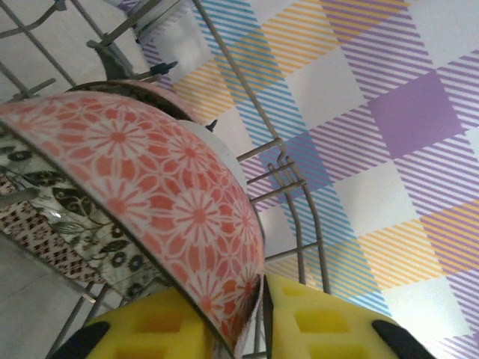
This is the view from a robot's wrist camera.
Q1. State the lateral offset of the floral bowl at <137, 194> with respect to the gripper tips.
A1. left 2.1 centimetres

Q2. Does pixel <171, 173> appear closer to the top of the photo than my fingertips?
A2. yes

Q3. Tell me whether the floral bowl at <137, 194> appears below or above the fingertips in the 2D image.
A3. above

